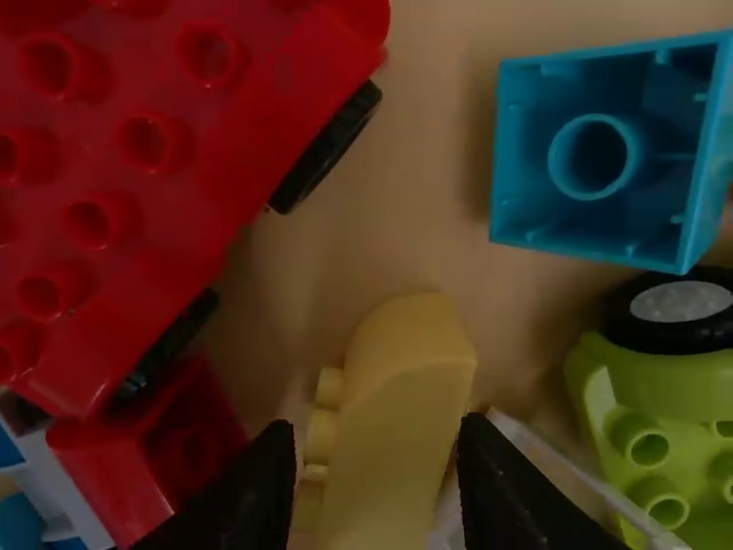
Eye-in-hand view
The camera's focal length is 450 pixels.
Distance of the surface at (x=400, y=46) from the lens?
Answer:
Roughly 8.5 cm.
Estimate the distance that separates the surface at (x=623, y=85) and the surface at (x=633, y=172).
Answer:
Just about 1.5 cm.
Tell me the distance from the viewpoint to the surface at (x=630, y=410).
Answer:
Close to 8.4 cm.
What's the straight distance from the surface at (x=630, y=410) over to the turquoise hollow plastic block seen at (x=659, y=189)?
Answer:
Approximately 4.1 cm.
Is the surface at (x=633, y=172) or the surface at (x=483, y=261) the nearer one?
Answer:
It's the surface at (x=633, y=172).
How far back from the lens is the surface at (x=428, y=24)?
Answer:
About 8.4 cm.
